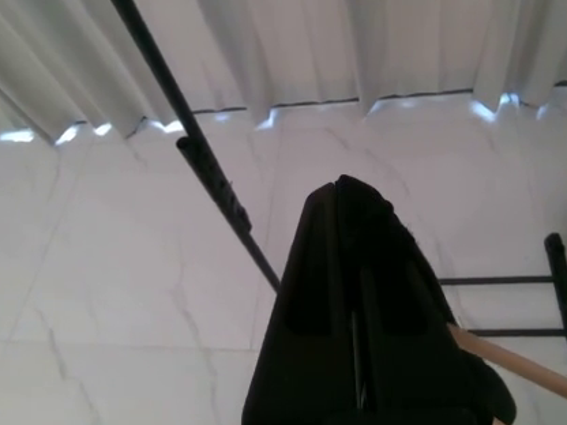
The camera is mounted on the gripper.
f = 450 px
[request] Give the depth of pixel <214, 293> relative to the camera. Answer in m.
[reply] 1.332 meters.
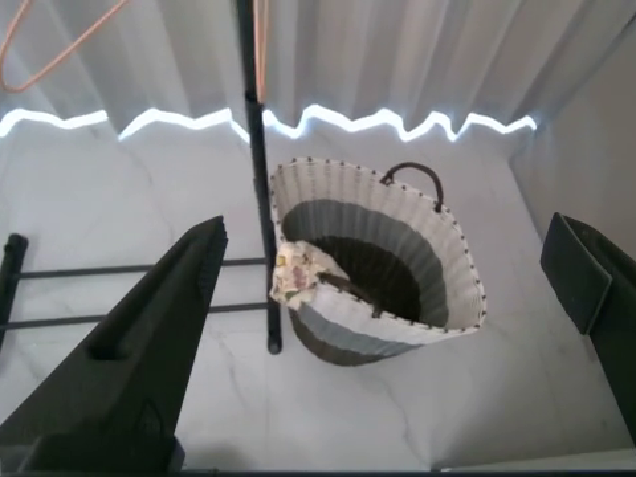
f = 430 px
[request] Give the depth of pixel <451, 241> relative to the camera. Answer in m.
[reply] 0.935 meters.
